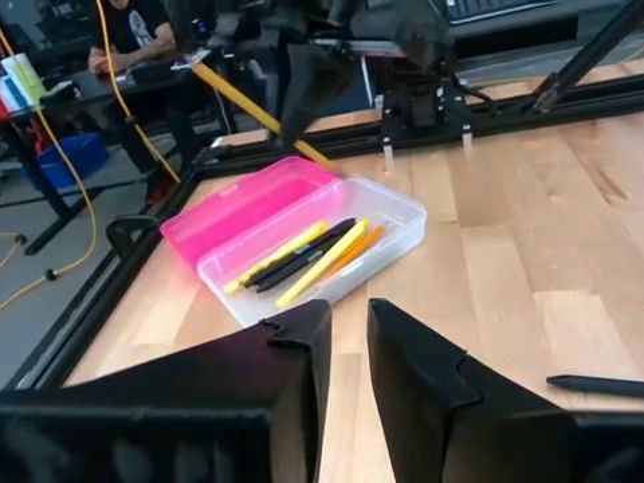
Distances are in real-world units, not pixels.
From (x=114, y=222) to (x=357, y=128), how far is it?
1.276ft

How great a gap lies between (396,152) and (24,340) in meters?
1.95

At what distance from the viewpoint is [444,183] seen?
1.773 ft

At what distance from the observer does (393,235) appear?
424 millimetres

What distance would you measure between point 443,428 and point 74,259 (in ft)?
8.68

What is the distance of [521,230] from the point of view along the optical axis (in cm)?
43.9

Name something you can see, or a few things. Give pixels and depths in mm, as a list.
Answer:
- supply box [313,248]: 467 mm

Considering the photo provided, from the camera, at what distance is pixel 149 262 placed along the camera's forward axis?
54.9 cm

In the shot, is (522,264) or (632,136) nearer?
(522,264)

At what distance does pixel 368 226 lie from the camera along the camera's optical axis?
18.84 inches

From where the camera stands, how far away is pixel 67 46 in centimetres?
324.2

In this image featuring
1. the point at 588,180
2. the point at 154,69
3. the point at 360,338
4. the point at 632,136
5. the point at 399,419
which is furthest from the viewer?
the point at 154,69

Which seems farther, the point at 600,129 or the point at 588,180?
the point at 600,129

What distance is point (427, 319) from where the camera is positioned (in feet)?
1.23

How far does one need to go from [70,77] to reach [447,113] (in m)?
2.16

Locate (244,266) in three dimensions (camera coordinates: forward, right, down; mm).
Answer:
(477, -85, 27)

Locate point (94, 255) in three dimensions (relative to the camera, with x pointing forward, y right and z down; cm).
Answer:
(229.4, -123.3, 7.6)

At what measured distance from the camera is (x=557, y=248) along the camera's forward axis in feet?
1.34
